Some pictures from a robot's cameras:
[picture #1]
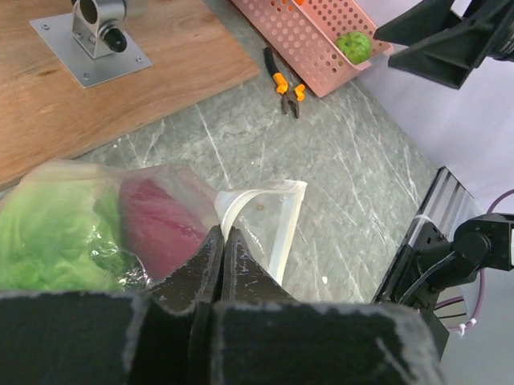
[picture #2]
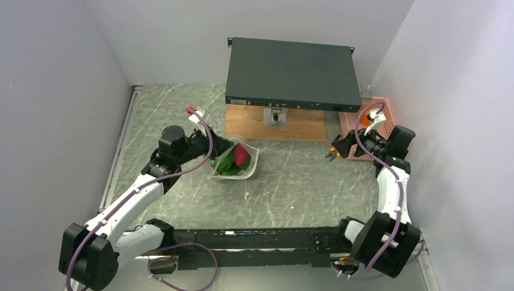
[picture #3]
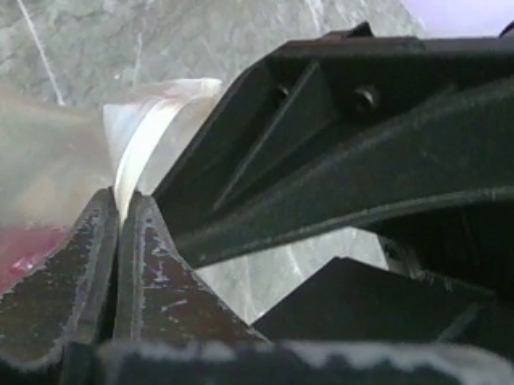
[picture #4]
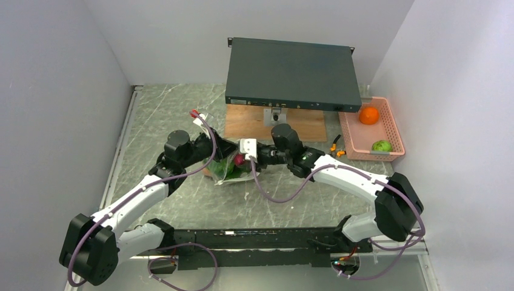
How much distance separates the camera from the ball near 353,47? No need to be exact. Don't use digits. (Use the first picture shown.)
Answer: Sixty-three centimetres
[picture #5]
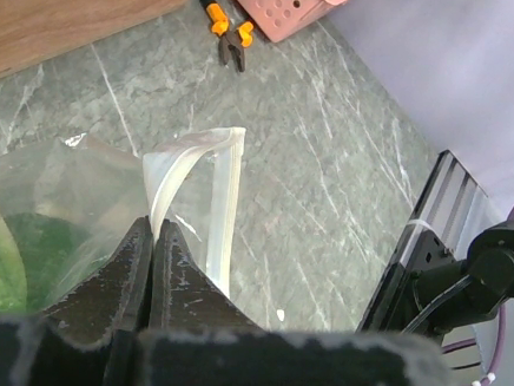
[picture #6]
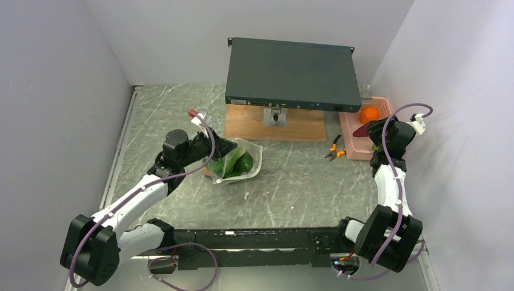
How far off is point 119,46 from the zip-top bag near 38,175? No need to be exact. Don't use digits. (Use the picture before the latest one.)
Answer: Seventeen centimetres
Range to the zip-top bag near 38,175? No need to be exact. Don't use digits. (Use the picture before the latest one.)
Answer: Thirty-four centimetres
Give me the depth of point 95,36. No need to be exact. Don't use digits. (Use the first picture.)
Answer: Thirty-seven centimetres
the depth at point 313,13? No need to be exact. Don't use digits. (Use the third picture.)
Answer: Sixty-two centimetres
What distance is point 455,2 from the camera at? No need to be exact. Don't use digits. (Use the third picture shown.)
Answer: Seventy-five centimetres
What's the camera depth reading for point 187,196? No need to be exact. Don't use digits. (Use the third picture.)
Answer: Seventeen centimetres
